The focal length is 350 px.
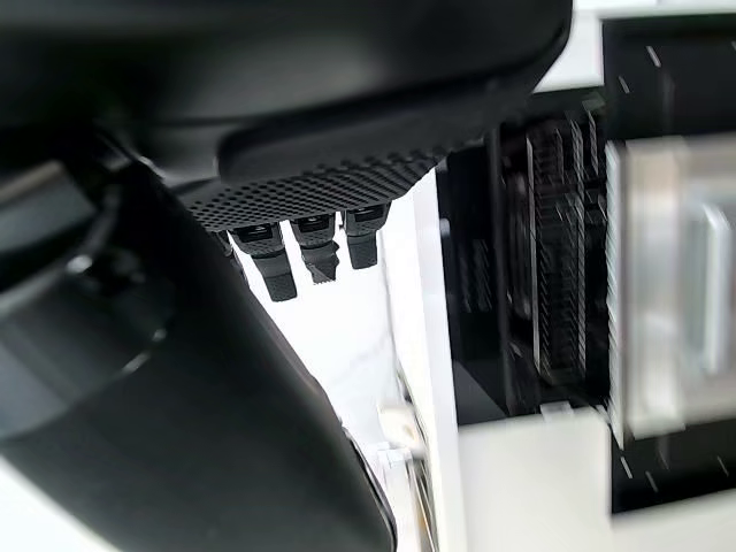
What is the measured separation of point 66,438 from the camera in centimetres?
4.3

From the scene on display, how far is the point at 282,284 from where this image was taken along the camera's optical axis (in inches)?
6.28

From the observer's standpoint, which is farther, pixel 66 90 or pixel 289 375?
pixel 289 375

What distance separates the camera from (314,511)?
63 mm

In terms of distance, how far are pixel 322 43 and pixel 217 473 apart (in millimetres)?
61

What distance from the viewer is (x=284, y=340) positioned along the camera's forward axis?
0.07m

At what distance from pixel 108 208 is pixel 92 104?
0.039ft

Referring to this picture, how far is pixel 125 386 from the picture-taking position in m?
0.04

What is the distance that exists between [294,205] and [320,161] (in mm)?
20

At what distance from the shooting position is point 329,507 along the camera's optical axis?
0.07 meters

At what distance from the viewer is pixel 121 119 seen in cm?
4.4

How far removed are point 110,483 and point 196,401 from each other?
1.5 cm

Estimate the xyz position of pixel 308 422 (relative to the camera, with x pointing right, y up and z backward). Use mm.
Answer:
(-11, -25, -64)

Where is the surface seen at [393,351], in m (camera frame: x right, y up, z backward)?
(0.059, -0.138, -0.755)

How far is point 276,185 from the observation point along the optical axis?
2.68 inches

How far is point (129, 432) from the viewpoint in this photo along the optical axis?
45mm

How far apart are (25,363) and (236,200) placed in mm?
44

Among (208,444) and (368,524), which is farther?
(368,524)

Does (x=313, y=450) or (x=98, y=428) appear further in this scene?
(x=313, y=450)

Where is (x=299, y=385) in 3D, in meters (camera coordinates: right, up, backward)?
(-0.012, -0.018, -0.064)

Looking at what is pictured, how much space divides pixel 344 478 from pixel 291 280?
10.3 cm
